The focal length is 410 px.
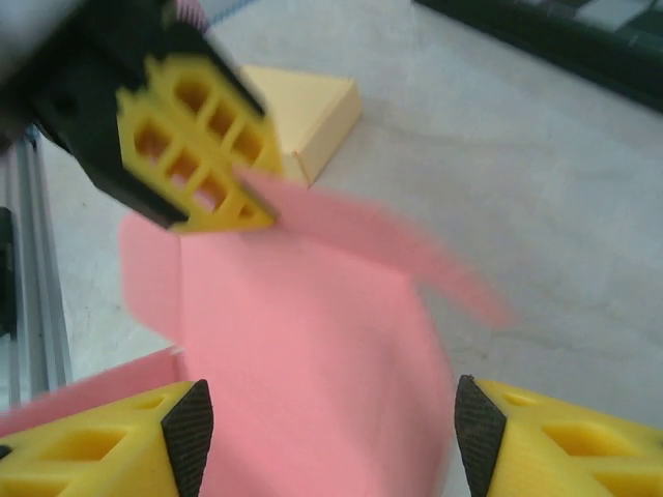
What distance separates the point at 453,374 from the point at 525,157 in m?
0.19

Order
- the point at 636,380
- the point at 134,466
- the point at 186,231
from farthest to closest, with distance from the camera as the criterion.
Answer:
the point at 636,380, the point at 186,231, the point at 134,466

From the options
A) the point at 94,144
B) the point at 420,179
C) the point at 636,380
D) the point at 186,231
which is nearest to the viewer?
the point at 94,144

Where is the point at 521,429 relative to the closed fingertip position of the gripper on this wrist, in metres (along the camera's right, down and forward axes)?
(0.030, -0.006, -0.027)

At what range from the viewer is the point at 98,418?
0.234 feet

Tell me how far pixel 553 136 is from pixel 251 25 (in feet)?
1.51

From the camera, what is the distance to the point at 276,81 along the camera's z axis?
16.48 inches

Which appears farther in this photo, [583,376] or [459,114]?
[459,114]

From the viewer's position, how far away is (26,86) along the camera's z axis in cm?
10.1

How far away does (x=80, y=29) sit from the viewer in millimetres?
105

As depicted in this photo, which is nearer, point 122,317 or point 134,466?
point 134,466

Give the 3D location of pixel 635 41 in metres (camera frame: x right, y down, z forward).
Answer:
(0.239, -0.161, 0.313)

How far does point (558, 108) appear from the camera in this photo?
35.2 centimetres

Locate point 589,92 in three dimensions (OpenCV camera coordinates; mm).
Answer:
(230, -137, 352)

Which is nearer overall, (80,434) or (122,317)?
(80,434)

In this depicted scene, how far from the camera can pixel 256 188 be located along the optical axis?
0.14 metres

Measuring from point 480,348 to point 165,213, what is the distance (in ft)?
0.72

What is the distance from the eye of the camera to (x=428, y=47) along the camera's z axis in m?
0.45

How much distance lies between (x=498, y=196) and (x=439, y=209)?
4.7 centimetres

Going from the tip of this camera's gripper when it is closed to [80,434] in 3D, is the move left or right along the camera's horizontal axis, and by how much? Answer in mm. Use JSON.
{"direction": "left", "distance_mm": 43}

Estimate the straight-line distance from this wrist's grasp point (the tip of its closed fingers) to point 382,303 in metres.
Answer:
0.05

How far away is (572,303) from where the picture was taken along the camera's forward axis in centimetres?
26.3

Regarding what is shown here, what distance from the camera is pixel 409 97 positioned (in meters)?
0.41

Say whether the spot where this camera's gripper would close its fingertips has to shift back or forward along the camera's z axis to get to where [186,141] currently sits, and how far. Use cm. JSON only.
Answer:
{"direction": "forward", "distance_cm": 2.9}

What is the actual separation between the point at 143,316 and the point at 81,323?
69 mm

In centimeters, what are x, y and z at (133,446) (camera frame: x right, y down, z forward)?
(-3.0, 3.0, 6.2)

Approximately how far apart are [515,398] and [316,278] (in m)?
0.09
